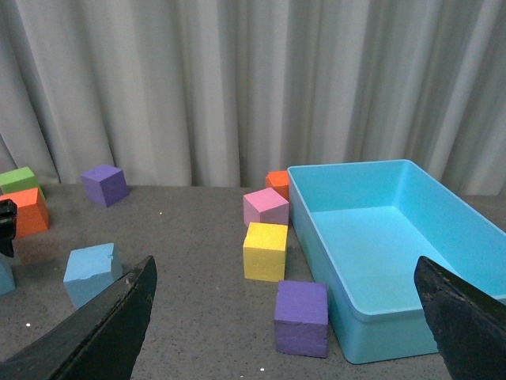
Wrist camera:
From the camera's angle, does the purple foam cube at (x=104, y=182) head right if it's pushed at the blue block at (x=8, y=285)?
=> No.
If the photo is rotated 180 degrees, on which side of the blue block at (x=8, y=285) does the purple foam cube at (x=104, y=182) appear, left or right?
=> Left.
